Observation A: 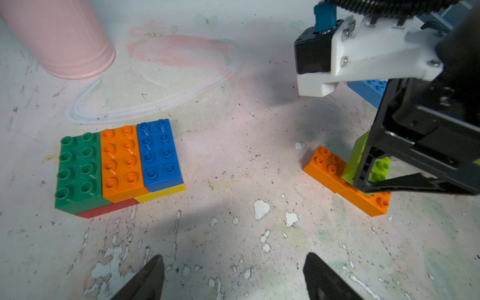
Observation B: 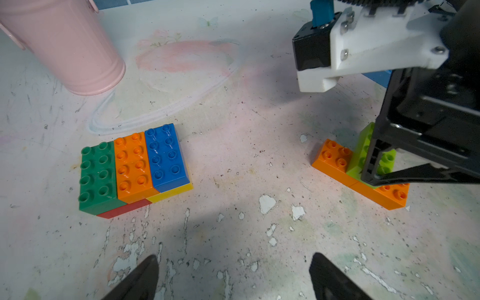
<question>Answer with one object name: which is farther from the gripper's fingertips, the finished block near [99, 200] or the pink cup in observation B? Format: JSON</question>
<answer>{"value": "pink cup"}</answer>
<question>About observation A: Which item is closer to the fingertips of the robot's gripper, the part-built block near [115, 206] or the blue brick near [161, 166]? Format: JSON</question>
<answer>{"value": "blue brick"}</answer>
